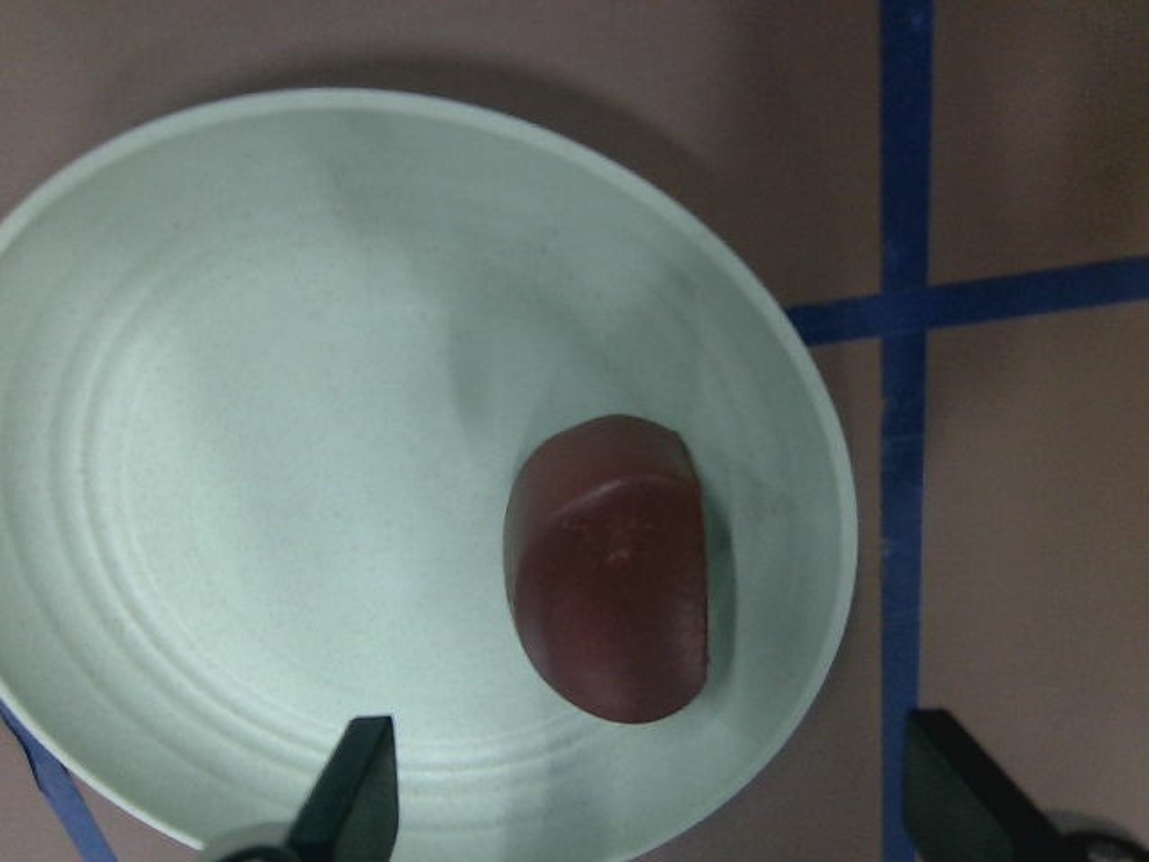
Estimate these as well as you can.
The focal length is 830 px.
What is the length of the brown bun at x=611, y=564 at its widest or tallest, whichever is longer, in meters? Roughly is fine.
around 0.07 meters
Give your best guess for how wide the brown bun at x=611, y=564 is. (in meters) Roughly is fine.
around 0.04 meters
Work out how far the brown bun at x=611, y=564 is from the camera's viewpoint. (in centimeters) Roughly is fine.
around 16 centimeters
